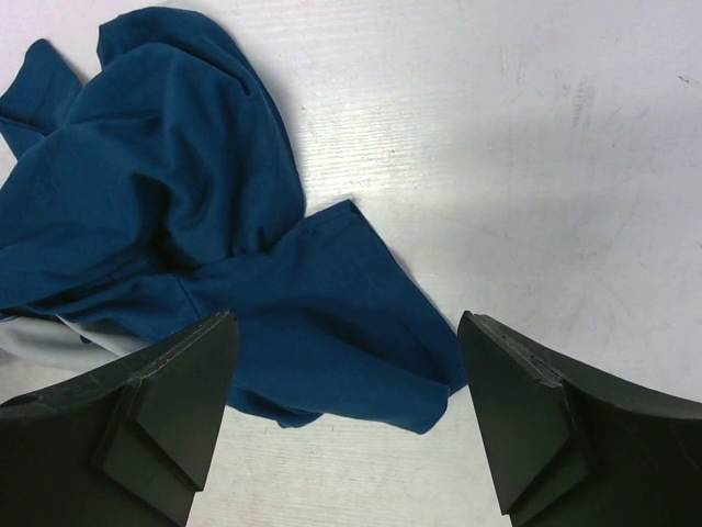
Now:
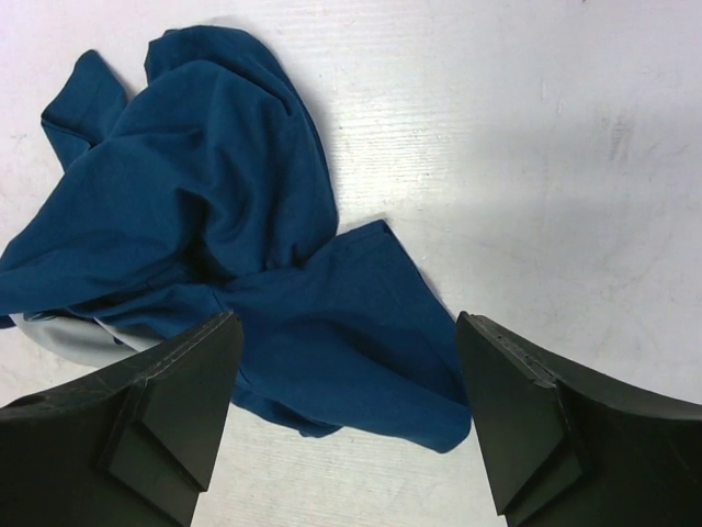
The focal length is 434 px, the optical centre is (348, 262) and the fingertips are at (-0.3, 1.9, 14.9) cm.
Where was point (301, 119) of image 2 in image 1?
[260, 99]
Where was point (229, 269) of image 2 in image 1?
[195, 257]
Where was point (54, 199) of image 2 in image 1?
[5, 193]
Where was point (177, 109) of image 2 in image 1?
[132, 94]
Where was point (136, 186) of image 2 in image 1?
[92, 174]
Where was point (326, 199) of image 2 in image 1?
[291, 181]
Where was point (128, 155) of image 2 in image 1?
[82, 142]
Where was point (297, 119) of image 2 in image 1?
[256, 99]
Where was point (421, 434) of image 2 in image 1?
[399, 415]
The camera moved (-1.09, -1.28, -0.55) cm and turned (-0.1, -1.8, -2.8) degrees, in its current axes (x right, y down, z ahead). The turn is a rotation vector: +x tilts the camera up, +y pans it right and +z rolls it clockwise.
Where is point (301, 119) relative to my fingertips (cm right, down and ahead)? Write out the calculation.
Same point in image 1: (260, 99)
Lens distortion: small
Without the rotation = (260, 99) rotated by (0.1, 1.8, 2.8) degrees = (282, 95)
Shift in y = 95 − 119 = -24 px
Pixels from centre = 95 − 262 = -167 px
Depth = (focal length × move down − pixels from centre × move ahead) ÷ shift = (434 × (-1.28) − (-167) × (-0.55)) ÷ (-24) = (-555.52 − 91.85) ÷ (-24) = -647.37 ÷ (-24) = 27.0 cm
Right of the camera = (x − centre x) × depth ÷ focal length = (301 − 348) × 27.0 ÷ 434 = -2.9 cm
Down from the camera = (y − centre y) × depth ÷ focal length = (119 − 262) × 27.0 ÷ 434 = -8.9 cm
From the fingertips = (right, down, depth) − fingertips = (-2.9, -8.9, 27.0) − (-0.3, 1.9, 14.9) = (-2.6, -10.8, 12.1) cm
If I closed now, would that point be between the fingertips? no
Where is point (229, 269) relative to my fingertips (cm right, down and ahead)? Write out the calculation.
Same point in image 1: (195, 257)
Lens distortion: small
Without the rotation = (195, 257) rotated by (0.1, 1.8, 2.8) degrees = (211, 249)
Shift in y = 249 − 269 = -20 px
Pixels from centre = 249 − 262 = -13 px
Depth = (focal length × move down − pixels from centre × move ahead) ÷ shift = (434 × (-1.28) − (-13) × (-0.55)) ÷ (-20) = (-555.52 − 7.15) ÷ (-20) = -562.67 ÷ (-20) = 28.1 cm
Right of the camera = (x − centre x) × depth ÷ focal length = (229 − 348) × 28.1 ÷ 434 = -7.7 cm
Down from the camera = (y − centre y) × depth ÷ focal length = (269 − 262) × 28.1 ÷ 434 = 0.5 cm
From the fingertips = (right, down, depth) − fingertips = (-7.7, 0.5, 28.1) − (-0.3, 1.9, 14.9) = (-7.4, -1.4, 13.2) cm
If I closed now, would that point be between the fingertips? no
